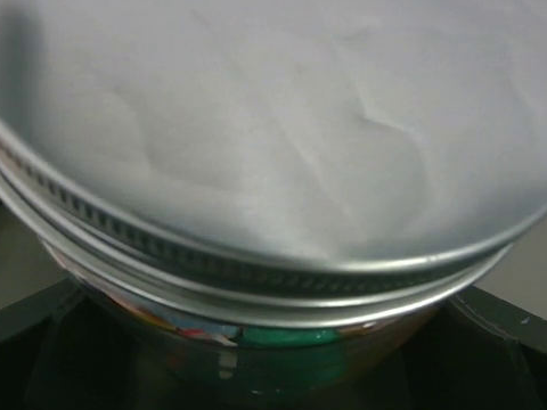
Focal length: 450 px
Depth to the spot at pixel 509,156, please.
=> 6 cm
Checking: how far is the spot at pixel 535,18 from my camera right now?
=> 7 cm
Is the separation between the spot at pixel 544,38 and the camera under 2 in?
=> No
